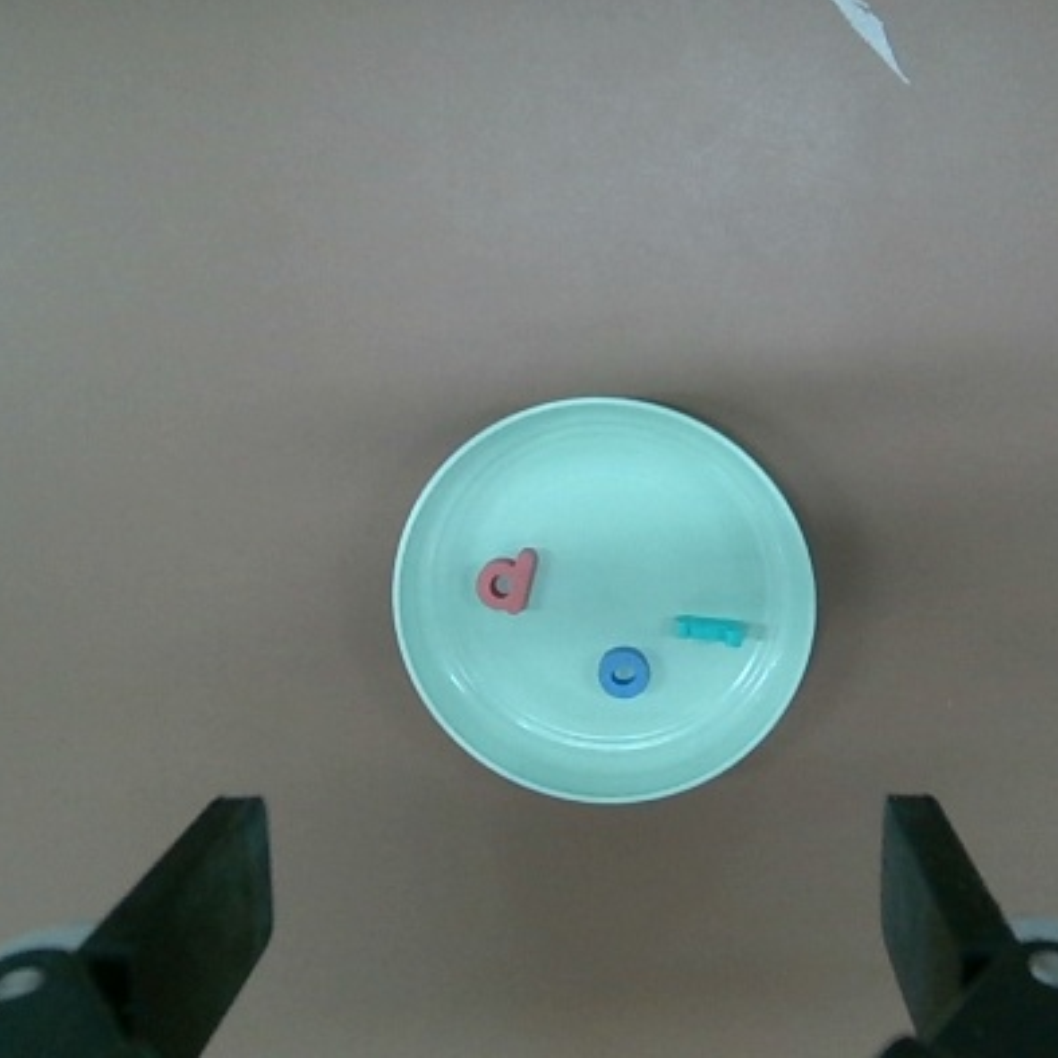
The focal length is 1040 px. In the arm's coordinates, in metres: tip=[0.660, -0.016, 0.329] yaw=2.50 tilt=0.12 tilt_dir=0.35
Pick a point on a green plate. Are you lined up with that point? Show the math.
Green plate: at (651, 522)
Spot straight below the gripper: (669, 428)
Error right in the picture ~ -0.010 m
Error up in the picture ~ -0.049 m
Picture right, in the arm's axes = (cos(yaw), sin(yaw)) = (cos(2.50), sin(2.50)) = (-0.801, 0.598)
Picture up, in the arm's axes = (-sin(yaw), cos(yaw)) = (-0.598, -0.801)
Move = error right * picture right + error up * picture up = -0.010 * (-0.801, 0.598) + (-0.049) * (-0.598, -0.801) = (0.037, 0.033) m
Goal = tip + move = (0.660, -0.016) + (0.037, 0.033) = (0.697, 0.017) m
Distance to move = sqrt(0.037**2 + 0.033**2) = 0.050 m
Lined up (within 0.02 m)? 0.050 >= 0.02, so no
